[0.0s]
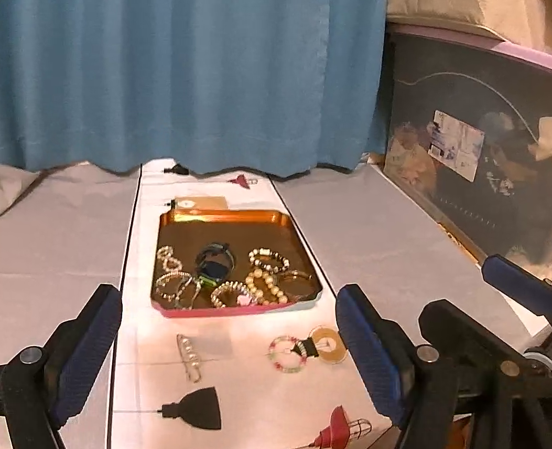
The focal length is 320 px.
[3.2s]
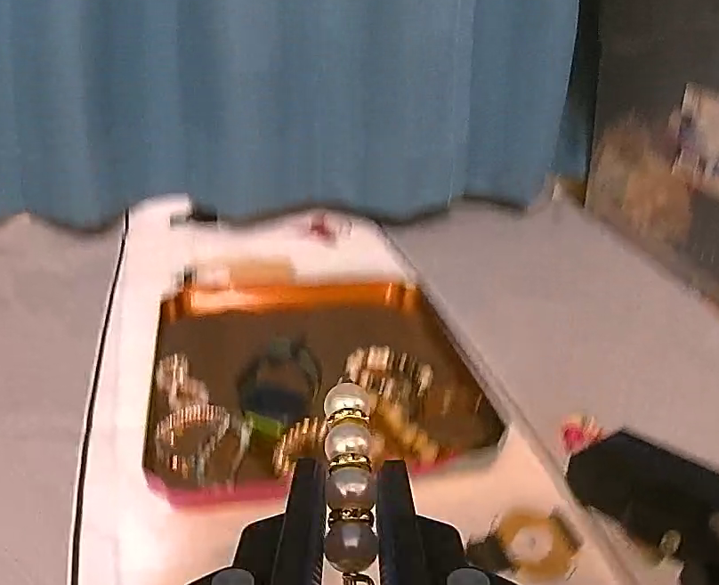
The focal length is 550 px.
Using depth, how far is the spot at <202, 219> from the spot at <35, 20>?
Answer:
0.349 meters.
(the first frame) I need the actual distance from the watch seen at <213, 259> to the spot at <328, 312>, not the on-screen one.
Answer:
0.198 meters.
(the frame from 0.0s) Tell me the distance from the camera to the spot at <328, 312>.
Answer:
0.465 meters.
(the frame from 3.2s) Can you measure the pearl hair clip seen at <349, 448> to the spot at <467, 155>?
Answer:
0.657 meters.
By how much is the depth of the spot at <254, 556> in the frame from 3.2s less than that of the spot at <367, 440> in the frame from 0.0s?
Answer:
0.234 meters.
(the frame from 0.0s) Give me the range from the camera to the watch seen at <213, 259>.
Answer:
0.506 meters.
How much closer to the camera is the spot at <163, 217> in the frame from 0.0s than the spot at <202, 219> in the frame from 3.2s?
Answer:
0.122 meters.
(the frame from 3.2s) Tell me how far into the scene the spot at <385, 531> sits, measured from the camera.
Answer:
0.091 meters.
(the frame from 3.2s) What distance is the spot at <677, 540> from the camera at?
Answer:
0.101 meters.
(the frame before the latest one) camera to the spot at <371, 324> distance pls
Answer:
0.093 meters.
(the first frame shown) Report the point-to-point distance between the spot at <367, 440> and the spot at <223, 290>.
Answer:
0.299 meters.
